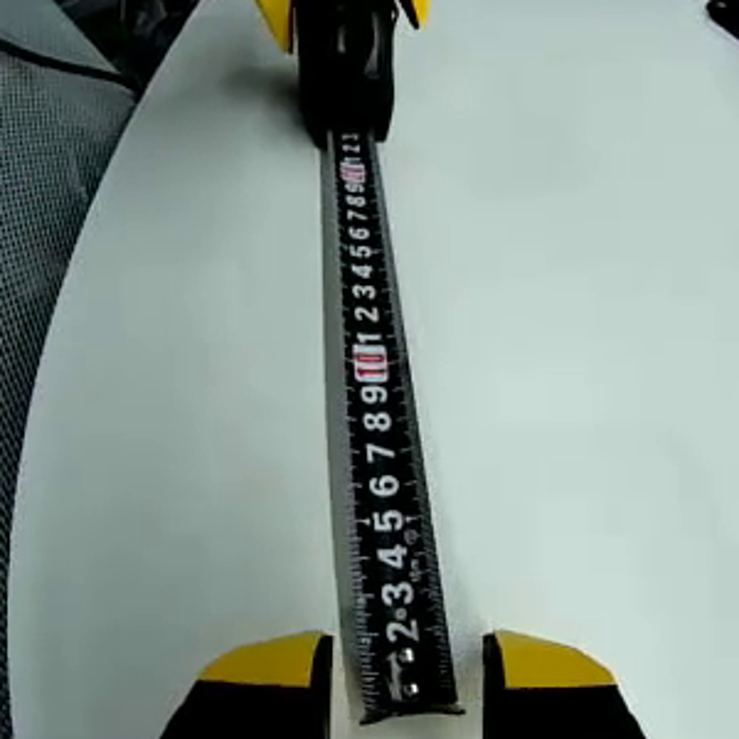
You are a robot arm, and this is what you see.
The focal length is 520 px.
### Does the tape measure at pixel [397, 639] measure less than 1.1 cm from side to side?
Nope.

